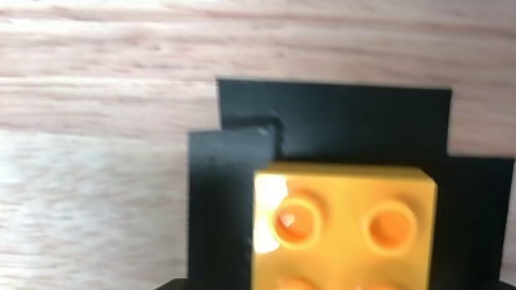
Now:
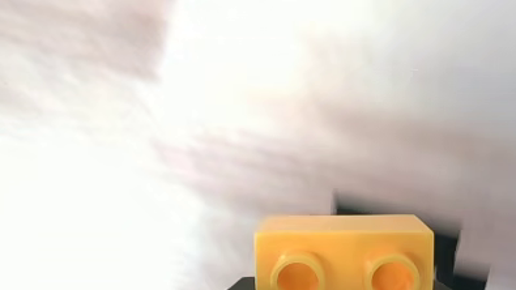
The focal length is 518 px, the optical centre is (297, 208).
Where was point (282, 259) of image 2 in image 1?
moved
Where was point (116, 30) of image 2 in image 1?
out of view
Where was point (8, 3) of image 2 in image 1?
out of view
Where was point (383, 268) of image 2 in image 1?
moved
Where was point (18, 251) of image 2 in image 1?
out of view
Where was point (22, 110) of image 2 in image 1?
out of view
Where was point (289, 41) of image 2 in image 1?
out of view
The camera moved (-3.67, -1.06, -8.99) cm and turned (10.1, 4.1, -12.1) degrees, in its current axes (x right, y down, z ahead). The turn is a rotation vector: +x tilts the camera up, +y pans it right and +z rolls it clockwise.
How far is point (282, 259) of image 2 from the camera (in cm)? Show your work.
Match in image 1: it moved, so can't triangulate
Estimated depth ≈ 9.3 cm
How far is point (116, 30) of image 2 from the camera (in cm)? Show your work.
Match in image 1: out of view, so can't triangulate
Estimated depth ≈ 20.7 cm
